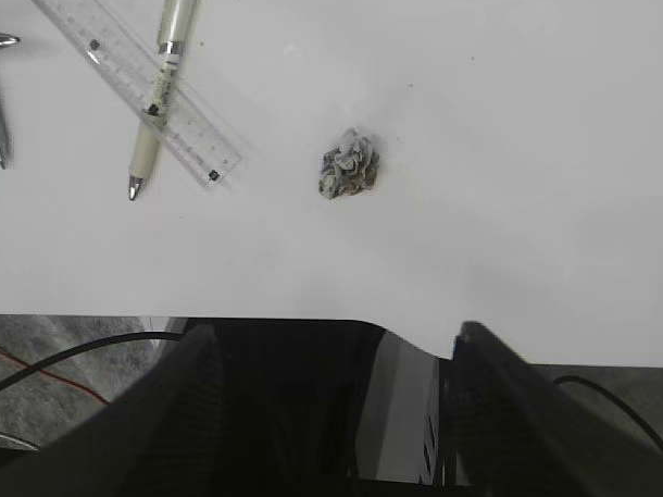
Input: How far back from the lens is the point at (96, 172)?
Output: 32.2 centimeters
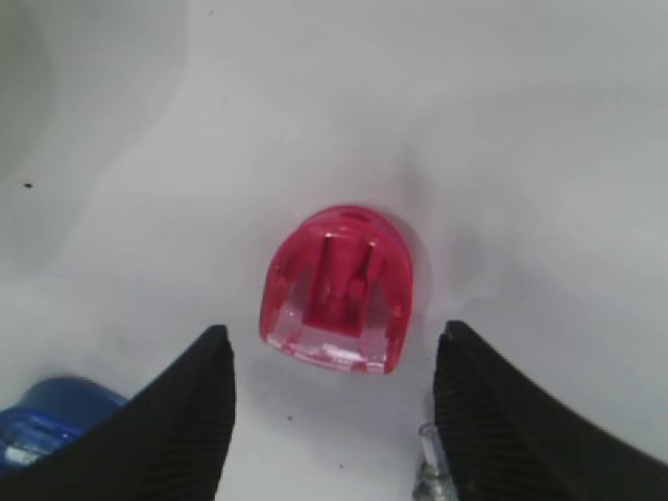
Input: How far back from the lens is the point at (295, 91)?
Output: 13.1 centimeters
